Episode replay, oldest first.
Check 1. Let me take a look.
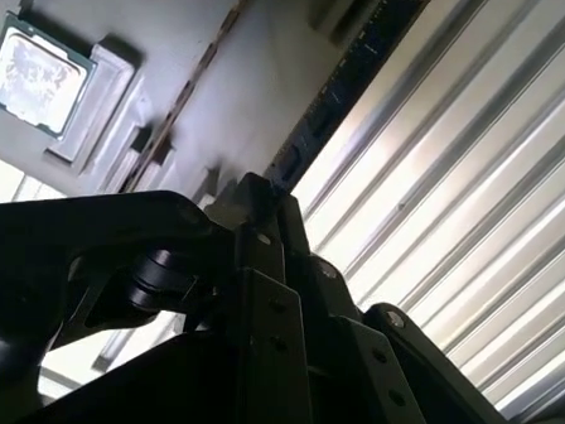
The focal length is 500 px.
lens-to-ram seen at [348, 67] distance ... 5.8 inches
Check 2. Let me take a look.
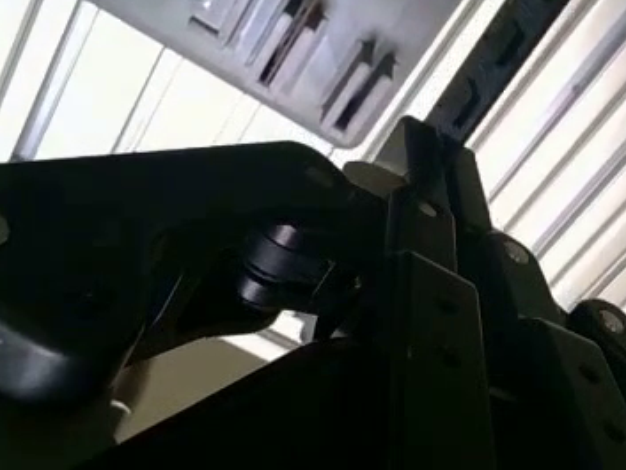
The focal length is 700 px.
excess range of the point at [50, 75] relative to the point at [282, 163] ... 8.5 inches
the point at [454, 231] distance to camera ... 4.9 inches
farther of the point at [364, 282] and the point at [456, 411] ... the point at [364, 282]
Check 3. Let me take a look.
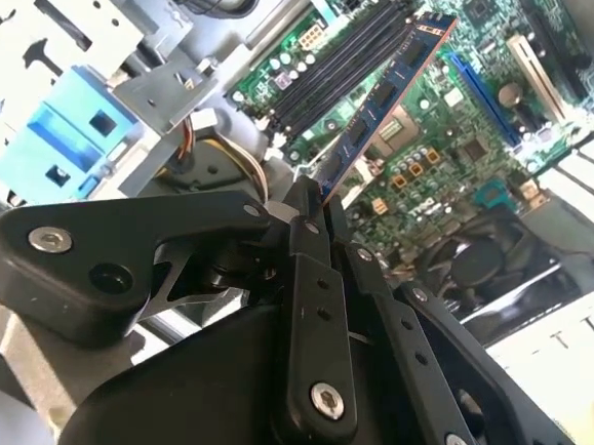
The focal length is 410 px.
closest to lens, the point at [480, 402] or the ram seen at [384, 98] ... the point at [480, 402]
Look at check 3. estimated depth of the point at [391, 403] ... 2.9 inches
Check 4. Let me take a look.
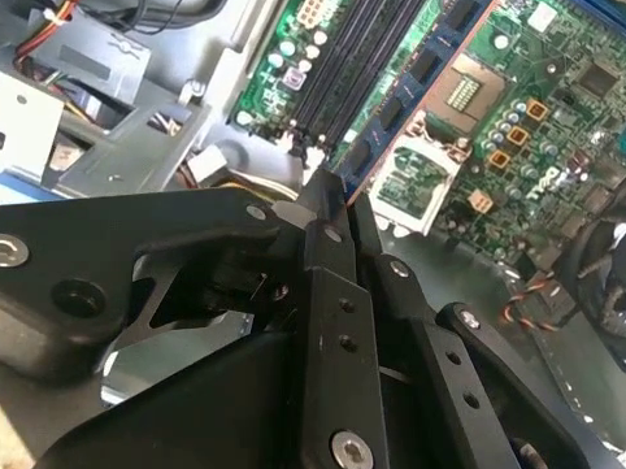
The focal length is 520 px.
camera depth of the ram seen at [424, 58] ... 5.9 inches
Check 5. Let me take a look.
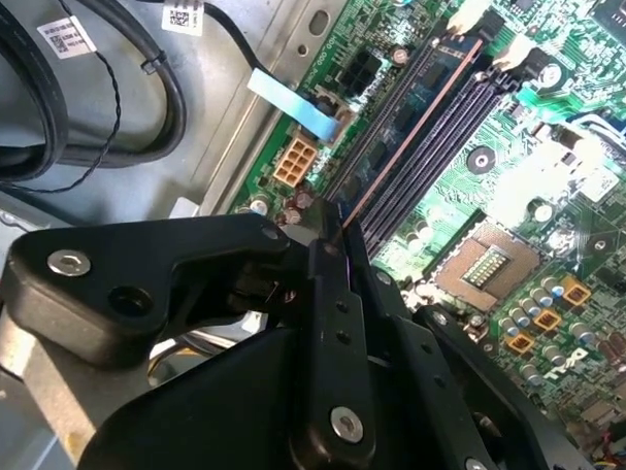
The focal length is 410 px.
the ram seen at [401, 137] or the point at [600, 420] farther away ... the point at [600, 420]
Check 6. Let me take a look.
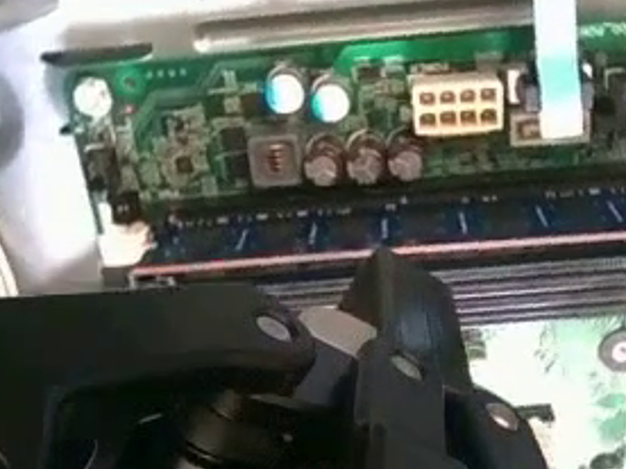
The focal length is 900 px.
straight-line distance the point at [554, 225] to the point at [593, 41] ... 1.7 inches
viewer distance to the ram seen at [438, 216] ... 7.4 inches
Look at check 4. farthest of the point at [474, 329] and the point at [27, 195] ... the point at [27, 195]
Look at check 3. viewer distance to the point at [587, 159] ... 13.8 inches
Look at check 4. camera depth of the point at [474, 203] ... 13.3 inches
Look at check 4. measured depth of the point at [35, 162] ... 7.2 inches
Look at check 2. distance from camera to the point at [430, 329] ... 3.3 inches
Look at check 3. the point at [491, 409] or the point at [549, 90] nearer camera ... the point at [491, 409]
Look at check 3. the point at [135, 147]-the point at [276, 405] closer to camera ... the point at [276, 405]
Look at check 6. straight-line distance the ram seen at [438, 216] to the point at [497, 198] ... 0.6 inches
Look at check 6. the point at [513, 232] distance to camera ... 7.0 inches
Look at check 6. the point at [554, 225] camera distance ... 7.0 inches
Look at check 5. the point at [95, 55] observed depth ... 6.5 inches
